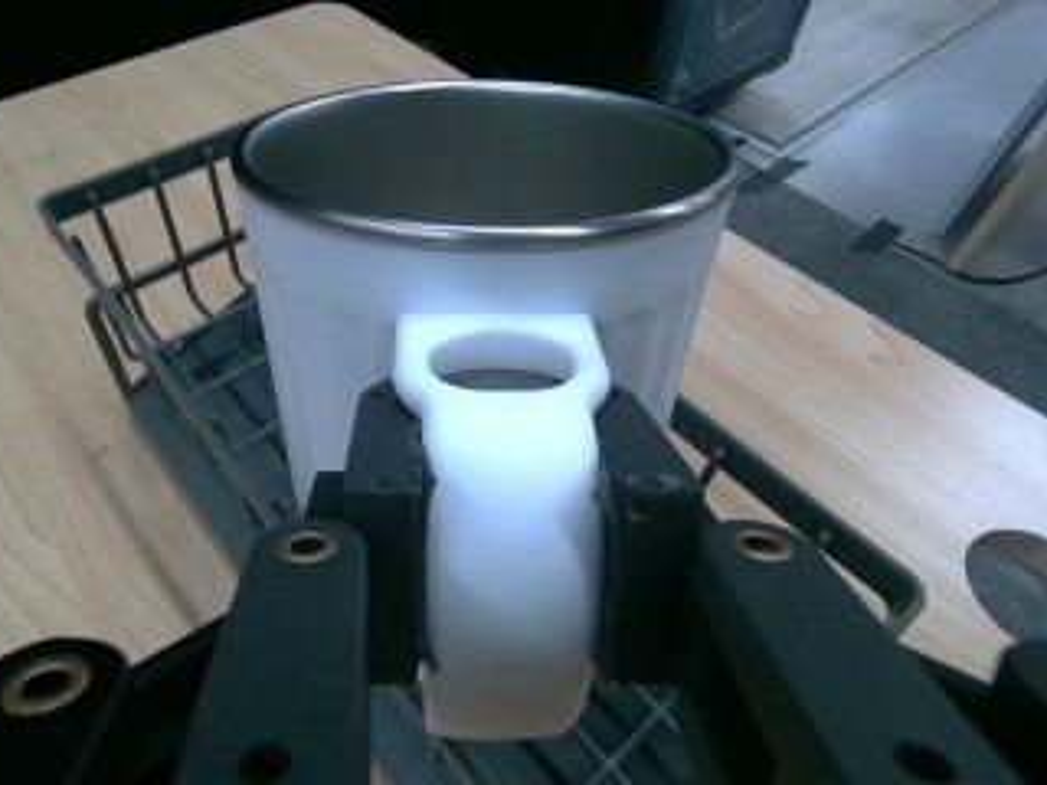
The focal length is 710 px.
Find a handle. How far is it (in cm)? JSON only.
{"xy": [534, 580], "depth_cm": 7.7}
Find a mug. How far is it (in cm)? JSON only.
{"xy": [443, 305], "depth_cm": 9.4}
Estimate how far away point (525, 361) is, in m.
0.10
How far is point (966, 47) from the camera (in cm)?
190.3
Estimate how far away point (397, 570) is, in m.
0.08
